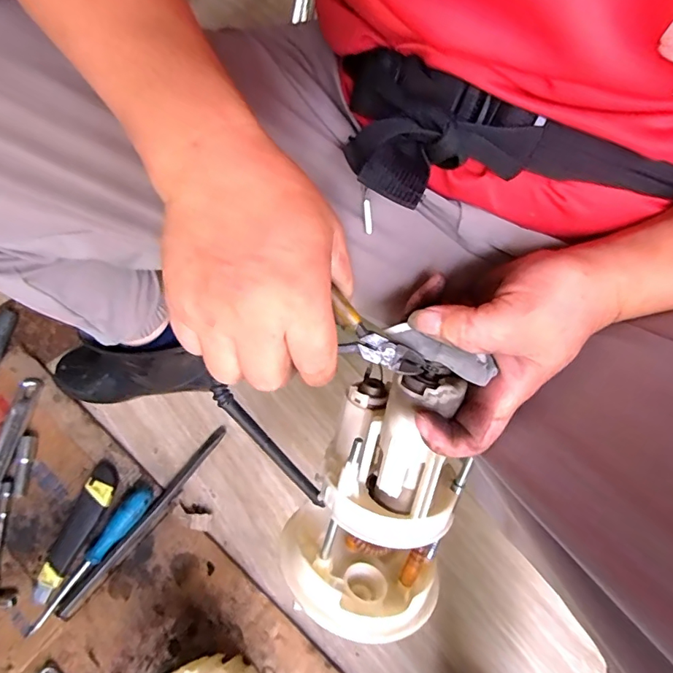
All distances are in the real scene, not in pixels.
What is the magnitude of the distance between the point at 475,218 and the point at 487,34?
100 millimetres

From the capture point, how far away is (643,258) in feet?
0.805

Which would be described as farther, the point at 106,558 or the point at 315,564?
the point at 106,558

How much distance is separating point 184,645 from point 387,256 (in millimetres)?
515

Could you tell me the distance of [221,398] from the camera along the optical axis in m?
0.269

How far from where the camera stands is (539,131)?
248 millimetres

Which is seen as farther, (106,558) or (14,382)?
(14,382)

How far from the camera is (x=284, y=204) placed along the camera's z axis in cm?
21.7

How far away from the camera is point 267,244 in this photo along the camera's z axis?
0.211m

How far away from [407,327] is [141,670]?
0.536 meters

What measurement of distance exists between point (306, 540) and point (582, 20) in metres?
0.347

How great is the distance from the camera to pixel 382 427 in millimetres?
287

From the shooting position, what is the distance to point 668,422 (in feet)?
0.741

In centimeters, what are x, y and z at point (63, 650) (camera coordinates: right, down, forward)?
(-31.4, 36.2, 54.4)

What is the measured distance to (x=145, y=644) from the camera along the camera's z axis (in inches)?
21.42

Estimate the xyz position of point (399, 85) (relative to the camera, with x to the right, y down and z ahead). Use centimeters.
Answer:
(3.6, -14.4, 27.1)

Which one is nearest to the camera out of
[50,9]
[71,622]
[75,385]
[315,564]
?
[50,9]

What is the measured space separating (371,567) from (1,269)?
352mm

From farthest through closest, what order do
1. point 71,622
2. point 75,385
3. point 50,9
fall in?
point 75,385, point 71,622, point 50,9

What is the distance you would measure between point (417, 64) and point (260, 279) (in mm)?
162

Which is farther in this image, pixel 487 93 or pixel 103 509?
pixel 103 509

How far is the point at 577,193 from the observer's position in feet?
0.853

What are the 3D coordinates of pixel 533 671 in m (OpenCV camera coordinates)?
(0.220, 0.374, 0.527)
